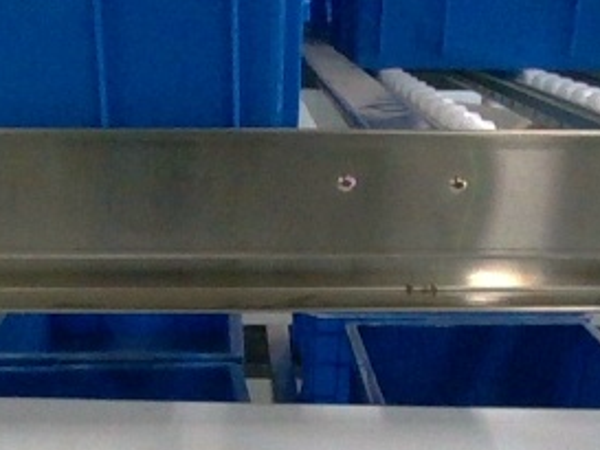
**Check which of pixel (x=284, y=277) and pixel (x=543, y=14) is farther from the camera. Reply in plain English.**
Pixel (x=543, y=14) is the more distant one.

**whether pixel (x=486, y=354) is farther from the viewer than pixel (x=102, y=192)**
Yes.

**Out of pixel (x=289, y=156) and pixel (x=405, y=49), which is closer in? Reply in plain English.**
pixel (x=289, y=156)

**What's the distance from my viewpoint to pixel (x=201, y=36)? Reply in plain English.**
Roughly 451 mm from the viewpoint.

**Judging from the image, how far is pixel (x=284, y=277) from pixel (x=543, y=14)? Reply in plain English.**
Roughly 597 mm in a straight line.

